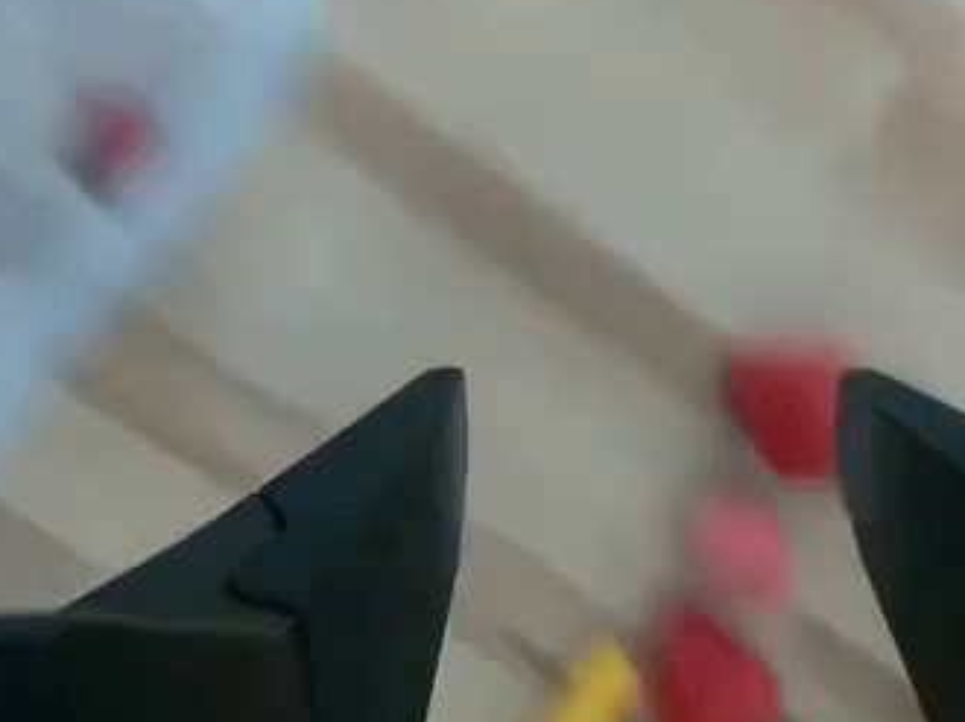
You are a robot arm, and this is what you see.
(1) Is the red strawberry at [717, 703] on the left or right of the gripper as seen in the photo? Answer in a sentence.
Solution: From the hand's current position, the red strawberry at [717, 703] is to the right.
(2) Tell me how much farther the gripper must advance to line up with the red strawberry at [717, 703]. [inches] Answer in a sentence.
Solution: The gripper's remaining advance to be level with the red strawberry at [717, 703] is 2.8 inches.
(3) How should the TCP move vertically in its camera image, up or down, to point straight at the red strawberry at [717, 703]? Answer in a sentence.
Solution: In the wrist camera frame, the gripper points at the red strawberry at [717, 703] by going down.
